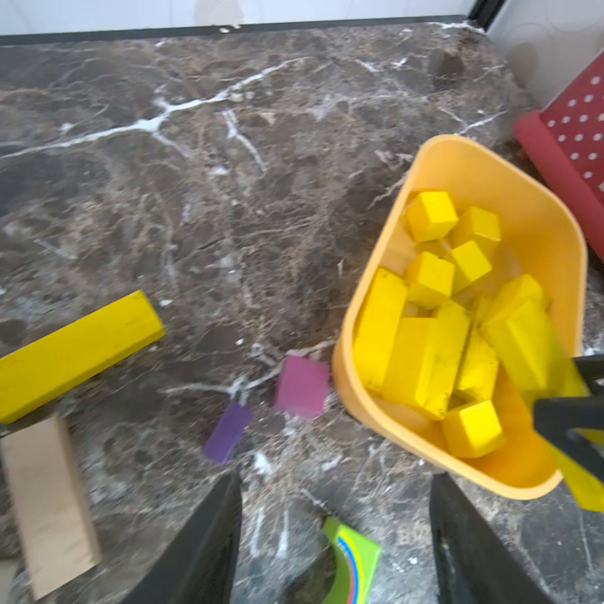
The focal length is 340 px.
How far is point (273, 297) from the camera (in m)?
0.261
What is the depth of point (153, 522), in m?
0.191
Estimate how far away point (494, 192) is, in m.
0.315
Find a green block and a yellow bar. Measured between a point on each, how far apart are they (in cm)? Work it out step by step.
Green block: at (357, 552), depth: about 18.9 cm
Yellow bar: at (38, 372), depth: about 18.8 cm
Difference in the image plane: about 20.1 cm
Depth difference = 18.9 - 18.8 = 0.1 cm
Total distance = sqrt(difference in the image plane^2 + depth difference^2) = sqrt(20.1^2 + 0.1^2) = 20.1 cm
